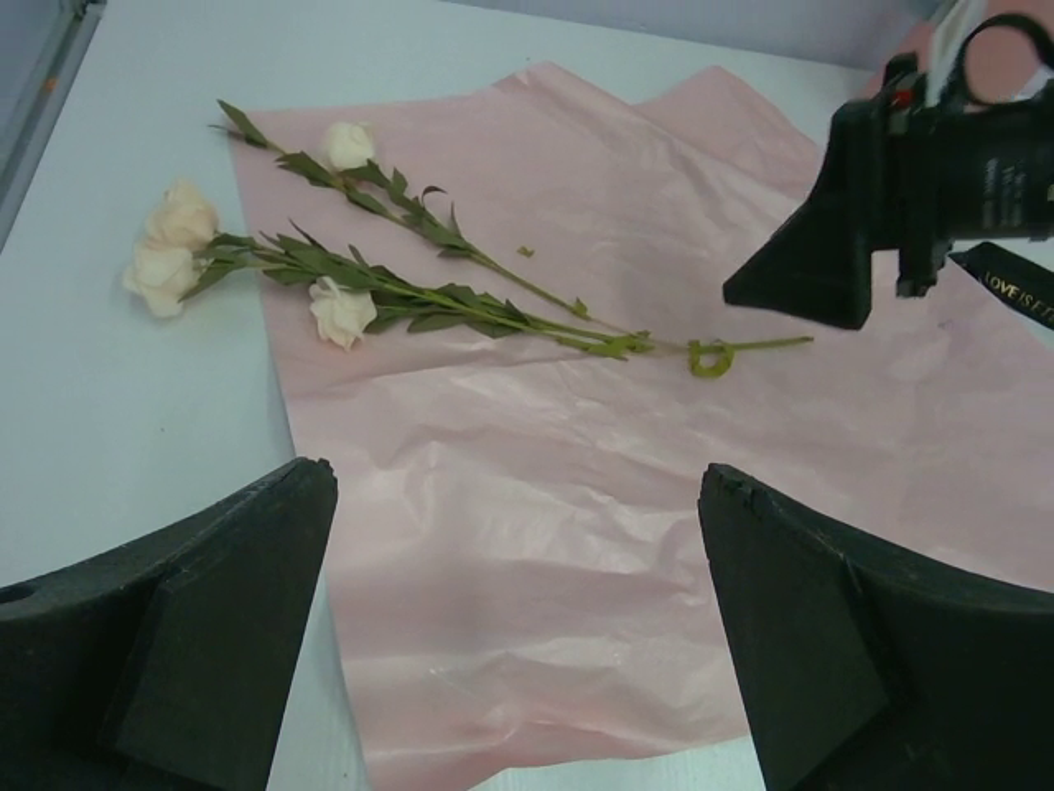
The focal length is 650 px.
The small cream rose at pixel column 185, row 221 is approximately 43 millimetres in width.
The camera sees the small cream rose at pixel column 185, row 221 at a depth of 401 millimetres.
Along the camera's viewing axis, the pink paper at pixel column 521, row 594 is 357 millimetres out.
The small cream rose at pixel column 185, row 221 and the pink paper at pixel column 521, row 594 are 307 millimetres apart.
